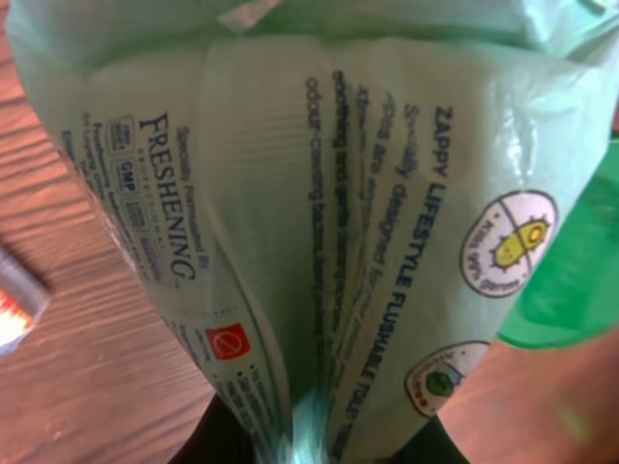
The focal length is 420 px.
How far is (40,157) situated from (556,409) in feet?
1.08

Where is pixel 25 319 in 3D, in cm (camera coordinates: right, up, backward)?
(-11.3, -3.5, -16.4)

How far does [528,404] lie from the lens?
0.892ft

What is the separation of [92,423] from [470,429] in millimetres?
227

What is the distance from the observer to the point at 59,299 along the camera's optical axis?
18.2 centimetres

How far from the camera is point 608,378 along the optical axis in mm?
275

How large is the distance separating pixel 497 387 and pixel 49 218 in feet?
0.85

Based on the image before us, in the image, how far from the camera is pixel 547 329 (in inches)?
4.87

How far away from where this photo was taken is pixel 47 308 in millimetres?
182

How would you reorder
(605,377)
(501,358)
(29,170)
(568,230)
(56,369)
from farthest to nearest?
(605,377)
(501,358)
(56,369)
(29,170)
(568,230)

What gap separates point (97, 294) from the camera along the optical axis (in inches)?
7.26

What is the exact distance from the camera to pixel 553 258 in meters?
0.11

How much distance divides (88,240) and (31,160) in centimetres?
3.7

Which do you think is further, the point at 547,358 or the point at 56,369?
the point at 547,358

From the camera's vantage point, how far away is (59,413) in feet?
0.68

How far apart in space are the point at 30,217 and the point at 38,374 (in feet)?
0.27

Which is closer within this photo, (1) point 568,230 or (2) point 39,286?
(1) point 568,230

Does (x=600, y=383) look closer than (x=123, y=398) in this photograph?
No

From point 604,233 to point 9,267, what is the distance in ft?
0.69

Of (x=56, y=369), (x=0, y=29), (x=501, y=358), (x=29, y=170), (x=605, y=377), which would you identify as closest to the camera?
(x=0, y=29)

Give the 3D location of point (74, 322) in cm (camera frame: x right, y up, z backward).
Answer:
(-10.7, -4.1, -18.8)

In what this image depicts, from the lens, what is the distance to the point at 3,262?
16.6 centimetres

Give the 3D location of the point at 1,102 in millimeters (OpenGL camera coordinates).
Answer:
(-110, 46, -147)
